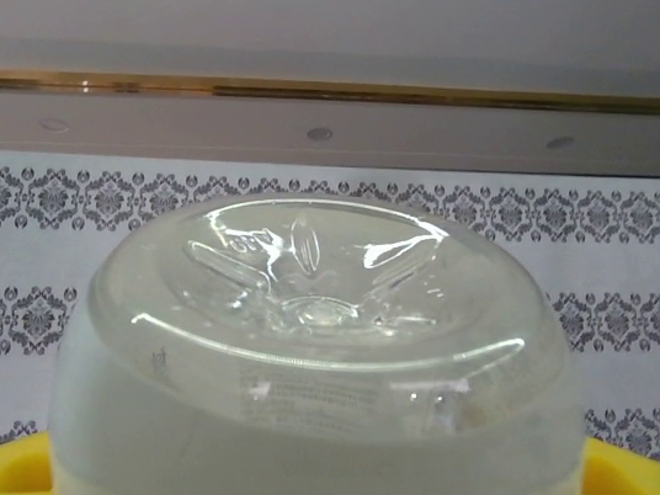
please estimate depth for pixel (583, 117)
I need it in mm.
Pixel (583, 117) sits about 2654 millimetres away.
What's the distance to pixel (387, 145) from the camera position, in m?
Pixel (387, 145) sits about 2.818 metres away.
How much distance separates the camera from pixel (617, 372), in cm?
57.6 centimetres, roughly.
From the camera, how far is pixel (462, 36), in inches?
Roughly 83.0 inches from the viewpoint.
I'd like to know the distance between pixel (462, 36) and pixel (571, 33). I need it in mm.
Just about 471 millimetres.
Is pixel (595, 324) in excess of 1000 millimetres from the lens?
no
